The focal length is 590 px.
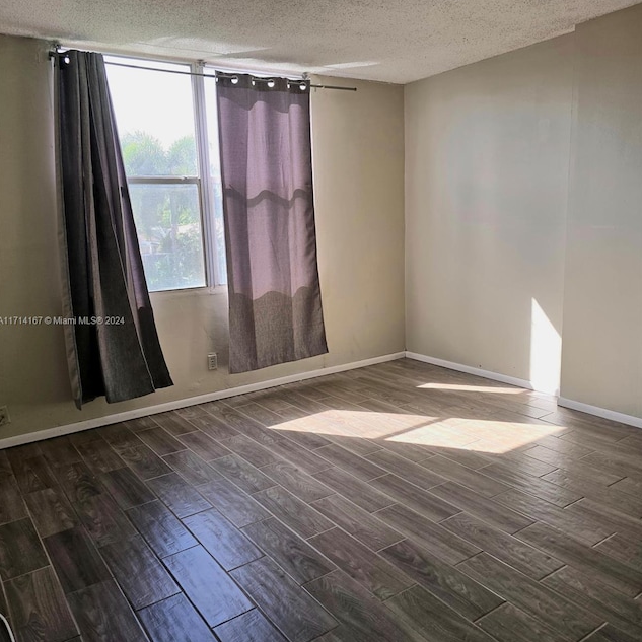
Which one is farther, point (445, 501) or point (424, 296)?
point (424, 296)

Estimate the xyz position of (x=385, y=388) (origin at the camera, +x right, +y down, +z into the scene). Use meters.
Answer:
(0.50, 0.52, 4.50)

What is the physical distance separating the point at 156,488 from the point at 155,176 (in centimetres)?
204

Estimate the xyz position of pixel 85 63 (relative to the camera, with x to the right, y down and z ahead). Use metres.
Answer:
(-1.38, -1.51, 3.44)

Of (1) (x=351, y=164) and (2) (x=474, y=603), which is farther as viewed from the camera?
(1) (x=351, y=164)

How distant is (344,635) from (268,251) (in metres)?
2.92

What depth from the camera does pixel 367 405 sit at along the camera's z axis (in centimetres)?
416

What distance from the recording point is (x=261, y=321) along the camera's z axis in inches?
172

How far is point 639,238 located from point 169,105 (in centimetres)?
305

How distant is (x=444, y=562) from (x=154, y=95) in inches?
129

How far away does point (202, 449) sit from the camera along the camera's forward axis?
346cm

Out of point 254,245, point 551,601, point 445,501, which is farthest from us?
point 254,245

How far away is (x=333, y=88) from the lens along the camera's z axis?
4.58m

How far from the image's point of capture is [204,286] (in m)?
4.23

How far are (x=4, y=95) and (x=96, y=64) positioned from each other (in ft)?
1.80

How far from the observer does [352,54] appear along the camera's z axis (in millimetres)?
3949

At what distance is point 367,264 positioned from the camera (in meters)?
5.06

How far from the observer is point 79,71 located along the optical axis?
3424mm

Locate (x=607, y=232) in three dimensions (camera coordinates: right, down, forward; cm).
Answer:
(172, -53, 354)

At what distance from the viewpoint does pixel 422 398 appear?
4250 millimetres

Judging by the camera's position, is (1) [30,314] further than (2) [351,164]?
No

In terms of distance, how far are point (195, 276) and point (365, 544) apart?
2.41 m

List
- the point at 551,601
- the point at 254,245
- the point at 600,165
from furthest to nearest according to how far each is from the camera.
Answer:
the point at 254,245 > the point at 600,165 > the point at 551,601
